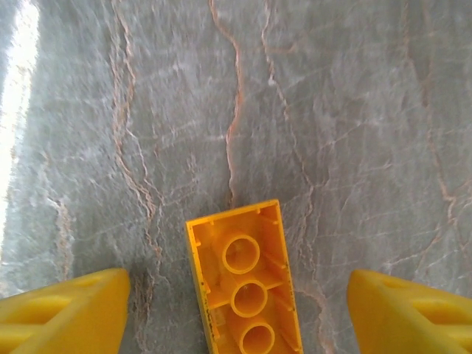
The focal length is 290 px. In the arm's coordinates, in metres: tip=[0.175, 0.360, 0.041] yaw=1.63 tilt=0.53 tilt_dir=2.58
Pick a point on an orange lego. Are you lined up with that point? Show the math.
Orange lego: pixel (237, 245)
Where the gripper would land: (236, 278)
Gap right in the picture ≈ 0.003 m
Gap up in the picture ≈ 0.009 m
Picture right, in the arm's axes = (cos(yaw), sin(yaw)) = (cos(1.63), sin(1.63)) = (-0.059, 0.998)
Picture up, in the arm's axes = (-sin(yaw), cos(yaw)) = (-0.998, -0.059)
Move = gap right · picture right + gap up · picture up = 0.003 · (-0.059, 0.998) + 0.009 · (-0.998, -0.059) = (-0.009, 0.002) m
Goal = tip + move = (0.175, 0.360) + (-0.009, 0.002) = (0.166, 0.362) m
Length of the move = √((-0.009)² + 0.002²) = 0.009 m
Lined up (within 0.02 m)? 0.009 < 0.02, so yes
